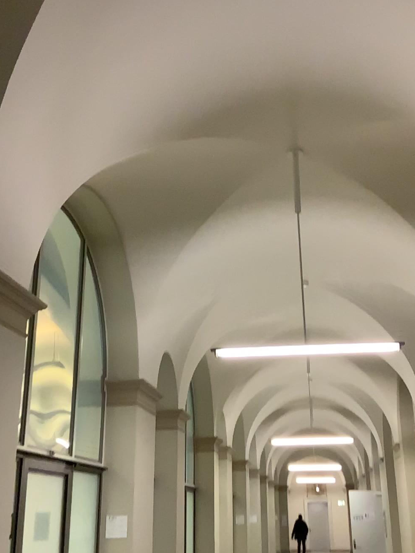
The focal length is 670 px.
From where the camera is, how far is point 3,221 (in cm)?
392

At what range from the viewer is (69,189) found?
15.5 ft

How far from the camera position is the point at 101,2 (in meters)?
3.76

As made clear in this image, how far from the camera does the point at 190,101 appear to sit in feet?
16.0

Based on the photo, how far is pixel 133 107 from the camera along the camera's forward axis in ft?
15.1

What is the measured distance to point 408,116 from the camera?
4.89 metres

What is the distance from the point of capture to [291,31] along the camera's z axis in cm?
438

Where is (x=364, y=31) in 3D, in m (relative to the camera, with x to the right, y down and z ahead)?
(0.98, -1.53, 4.24)

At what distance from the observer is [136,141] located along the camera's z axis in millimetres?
5030

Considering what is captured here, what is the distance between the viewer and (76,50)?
3.89 meters
